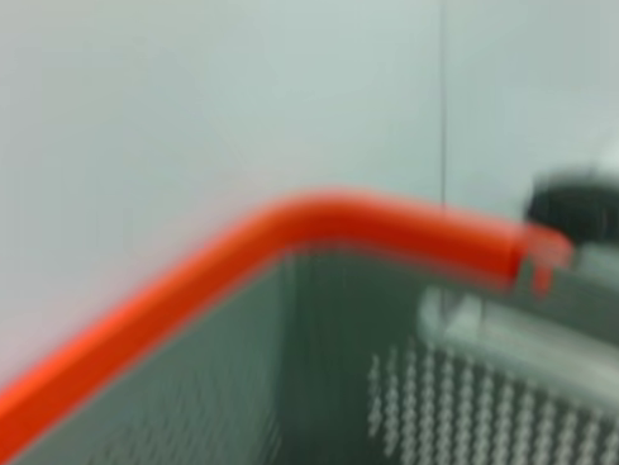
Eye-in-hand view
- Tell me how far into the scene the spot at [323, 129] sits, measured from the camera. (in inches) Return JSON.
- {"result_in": 15.9}
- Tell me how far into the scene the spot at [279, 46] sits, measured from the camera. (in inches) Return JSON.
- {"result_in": 14.0}
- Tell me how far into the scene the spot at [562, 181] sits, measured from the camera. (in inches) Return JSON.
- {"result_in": 19.5}
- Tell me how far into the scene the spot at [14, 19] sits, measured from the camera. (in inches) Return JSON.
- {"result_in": 10.0}
